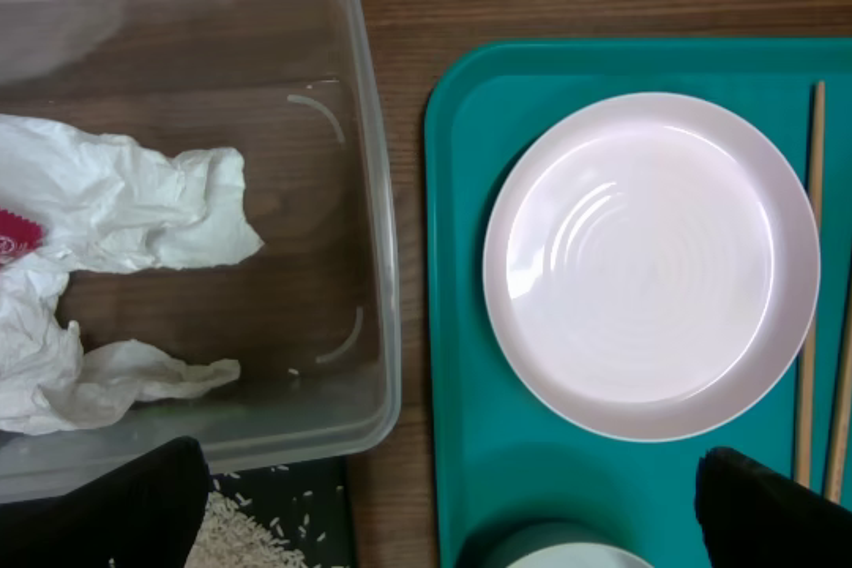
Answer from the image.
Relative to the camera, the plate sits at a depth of 0.291 m.
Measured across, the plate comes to 0.190 m.
